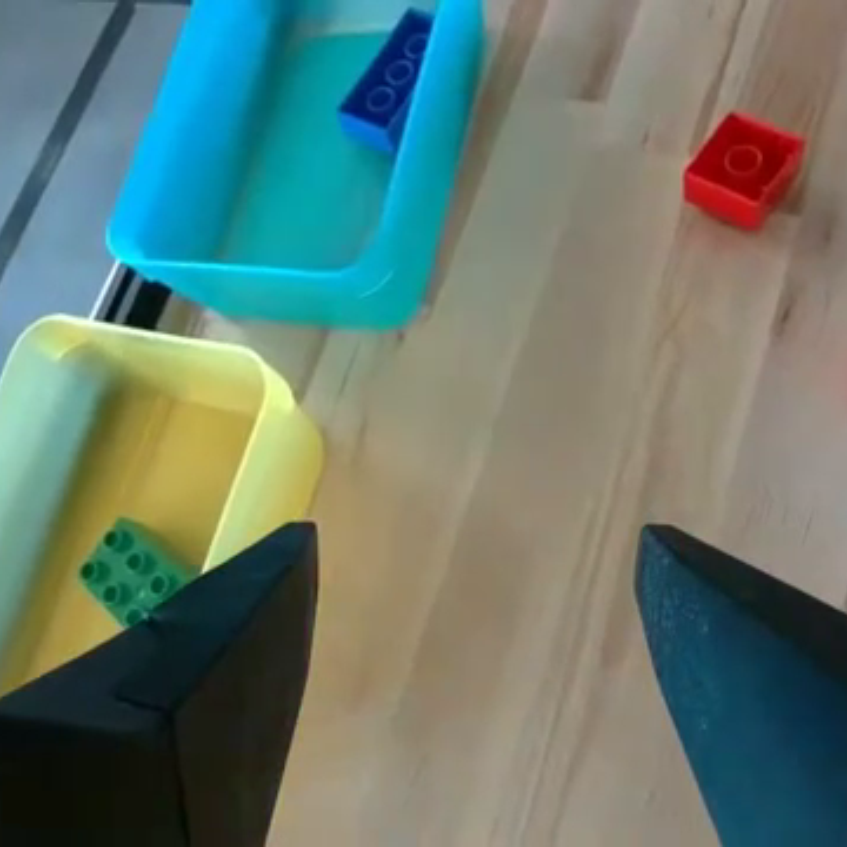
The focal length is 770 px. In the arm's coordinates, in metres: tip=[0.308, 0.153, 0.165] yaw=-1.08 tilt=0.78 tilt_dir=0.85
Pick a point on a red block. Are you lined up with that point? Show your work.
Red block: pixel (742, 168)
Spot straight below the gripper: (620, 656)
Error right in the picture ~ 0.065 m
Error up in the picture ~ 0.175 m
Picture right, in the arm's axes = (cos(yaw), sin(yaw)) = (cos(-1.08), sin(-1.08)) = (0.471, -0.882)
Picture up, in the arm's axes = (-sin(yaw), cos(yaw)) = (0.882, 0.471)
Move = error right * picture right + error up * picture up = 0.065 * (0.471, -0.882) + 0.175 * (0.882, 0.471) = (0.185, 0.025) m
New position = tip + move = (0.308, 0.153) + (0.185, 0.025) = (0.493, 0.178) m
Length of the move = sqrt(0.185**2 + 0.025**2) = 0.187 m
Lined up (within 0.02 m)? 0.187 >= 0.02, so no
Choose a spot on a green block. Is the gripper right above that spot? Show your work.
Green block: pixel (130, 575)
Spot straight below the gripper: (620, 656)
Error right in the picture ~ -0.190 m
Error up in the picture ~ 0.036 m
Picture right, in the arm's axes = (cos(yaw), sin(yaw)) = (cos(-1.08), sin(-1.08)) = (0.471, -0.882)
Picture up, in the arm's axes = (-sin(yaw), cos(yaw)) = (0.882, 0.471)
Move = error right * picture right + error up * picture up = -0.190 * (0.471, -0.882) + 0.036 * (0.882, 0.471) = (-0.058, 0.185) m
New position = tip + move = (0.308, 0.153) + (-0.058, 0.185) = (0.250, 0.338) m
Length of the move = sqrt((-0.058)**2 + 0.185**2) = 0.194 m
Lined up (within 0.02 m)? 0.194 >= 0.02, so no
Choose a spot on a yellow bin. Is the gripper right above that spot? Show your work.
Yellow bin: pixel (147, 427)
Spot straight below the gripper: (620, 656)
Error right in the picture ~ -0.205 m
Error up in the picture ~ 0.109 m
Picture right, in the arm's axes = (cos(yaw), sin(yaw)) = (cos(-1.08), sin(-1.08)) = (0.471, -0.882)
Picture up, in the arm's axes = (-sin(yaw), cos(yaw)) = (0.882, 0.471)
Move = error right * picture right + error up * picture up = -0.205 * (0.471, -0.882) + 0.109 * (0.882, 0.471) = (0.000, 0.232) m
New position = tip + move = (0.308, 0.153) + (0.000, 0.232) = (0.308, 0.385) m
Length of the move = sqrt(0.000**2 + 0.232**2) = 0.232 m
Lined up (within 0.02 m)? 0.232 >= 0.02, so no
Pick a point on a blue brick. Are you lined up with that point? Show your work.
Blue brick: pixel (377, 104)
Spot straight below the gripper: (620, 656)
Error right in the picture ~ -0.080 m
Error up in the picture ~ 0.239 m
Picture right, in the arm's axes = (cos(yaw), sin(yaw)) = (cos(-1.08), sin(-1.08)) = (0.471, -0.882)
Picture up, in the arm's axes = (-sin(yaw), cos(yaw)) = (0.882, 0.471)
Move = error right * picture right + error up * picture up = -0.080 * (0.471, -0.882) + 0.239 * (0.882, 0.471) = (0.173, 0.183) m
New position = tip + move = (0.308, 0.153) + (0.173, 0.183) = (0.481, 0.336) m
Length of the move = sqrt(0.173**2 + 0.183**2) = 0.252 m
Lined up (within 0.02 m)? 0.252 >= 0.02, so no
